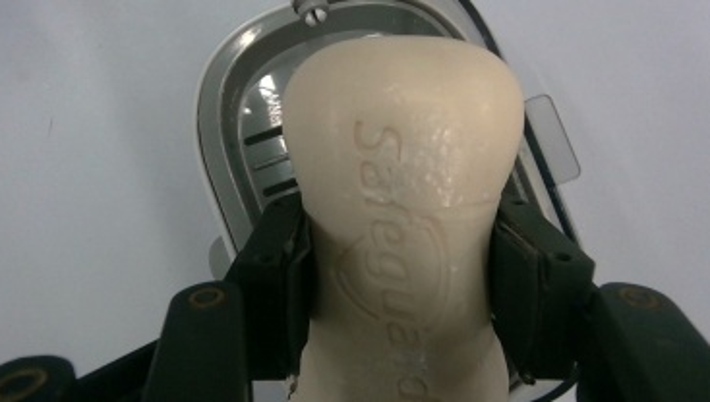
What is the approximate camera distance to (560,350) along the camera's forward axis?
0.072m

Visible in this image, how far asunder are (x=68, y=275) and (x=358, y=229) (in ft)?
0.474

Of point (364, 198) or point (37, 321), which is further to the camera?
point (37, 321)

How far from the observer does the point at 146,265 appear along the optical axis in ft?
0.535

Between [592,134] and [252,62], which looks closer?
[252,62]

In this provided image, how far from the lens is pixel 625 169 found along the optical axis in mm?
155

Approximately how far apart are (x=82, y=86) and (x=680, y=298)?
0.796 ft

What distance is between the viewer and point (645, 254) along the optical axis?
0.153m

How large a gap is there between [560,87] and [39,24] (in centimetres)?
20.7

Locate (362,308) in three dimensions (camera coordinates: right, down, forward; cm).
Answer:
(0.2, 2.1, 8.1)

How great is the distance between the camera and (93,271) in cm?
16.4

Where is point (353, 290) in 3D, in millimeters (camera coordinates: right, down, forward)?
(0, 17, 81)

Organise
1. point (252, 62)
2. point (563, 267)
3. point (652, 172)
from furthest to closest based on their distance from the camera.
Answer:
point (652, 172)
point (252, 62)
point (563, 267)

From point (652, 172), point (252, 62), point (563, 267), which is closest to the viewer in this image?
point (563, 267)

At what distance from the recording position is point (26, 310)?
16.5 cm

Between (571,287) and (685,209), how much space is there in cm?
12.1

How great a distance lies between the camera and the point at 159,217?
0.537ft

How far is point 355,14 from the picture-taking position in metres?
0.098

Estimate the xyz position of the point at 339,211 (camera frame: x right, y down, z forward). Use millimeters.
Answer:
(-3, 2, 79)

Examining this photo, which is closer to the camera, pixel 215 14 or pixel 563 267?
pixel 563 267

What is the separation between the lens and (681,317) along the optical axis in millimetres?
62

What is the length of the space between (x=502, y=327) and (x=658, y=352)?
30mm

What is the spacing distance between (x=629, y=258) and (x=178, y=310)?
15.6 centimetres
